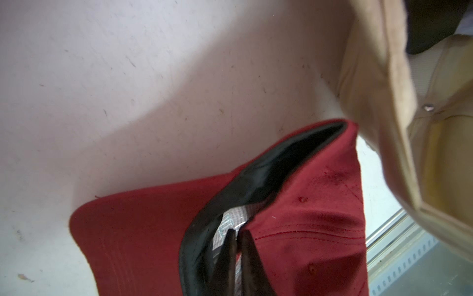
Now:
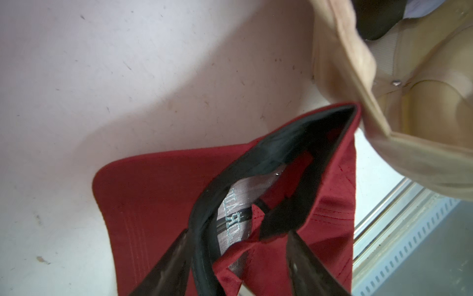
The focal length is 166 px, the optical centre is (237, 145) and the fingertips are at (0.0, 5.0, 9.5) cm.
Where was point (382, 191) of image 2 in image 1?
[391, 209]
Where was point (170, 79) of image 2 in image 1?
[181, 81]
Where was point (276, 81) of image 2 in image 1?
[300, 90]
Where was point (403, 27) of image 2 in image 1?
[451, 44]
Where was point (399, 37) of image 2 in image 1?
[444, 54]
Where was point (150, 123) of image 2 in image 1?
[155, 131]
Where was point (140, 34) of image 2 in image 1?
[148, 23]
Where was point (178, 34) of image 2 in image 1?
[194, 26]
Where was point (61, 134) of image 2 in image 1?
[47, 140]
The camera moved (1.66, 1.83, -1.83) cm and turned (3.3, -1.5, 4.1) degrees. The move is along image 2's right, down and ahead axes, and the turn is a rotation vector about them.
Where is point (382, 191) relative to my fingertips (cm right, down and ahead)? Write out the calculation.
In image 1: (391, 209)
Lens distortion: small
With the camera's turn undone = (391, 209) rotated by (-3.3, 1.5, -4.1) degrees = (408, 210)
Disparity in x = 408 - 382 = 26 px
Pixels from centre = 408 - 237 = 171 px
Depth = (focal length * move right - pixels from centre * move ahead) / disparity = (166 * 1.66 - 171 * (-1.83)) / 26 = (275.56 - (-312.93)) / 26 = 588.49 / 26 = 22.6 cm
Right of the camera ≈ 19.9 cm
Down from the camera ≈ 5.9 cm
Offset = (right, down, depth) - fingertips = (19.9, 5.9, 22.6) - (0.0, 5.0, 9.5) = (19.9, 0.9, 13.1) cm
Would the fingertips close on that exact spot? no
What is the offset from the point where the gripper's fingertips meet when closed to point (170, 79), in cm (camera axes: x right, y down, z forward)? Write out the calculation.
In image 1: (181, 81)
Lens distortion: small
With the camera's turn undone = (181, 81) rotated by (-3.3, 1.5, -4.1) degrees = (183, 96)
Disparity in y = 96 - 79 = 17 px
Pixels from centre = 96 - 145 = -49 px
Depth = (focal length * move down - pixels from centre * move ahead) / disparity = (166 * 1.83 - (-49) * (-1.83)) / 17 = (303.78 - 89.67) / 17 = 214.11 / 17 = 12.6 cm
Right of the camera ≈ -5.1 cm
Down from the camera ≈ -4.7 cm
Offset = (right, down, depth) - fingertips = (-5.1, -4.7, 12.6) - (0.0, 5.0, 9.5) = (-5.1, -9.7, 3.1) cm
Would the fingertips close on that exact spot? no
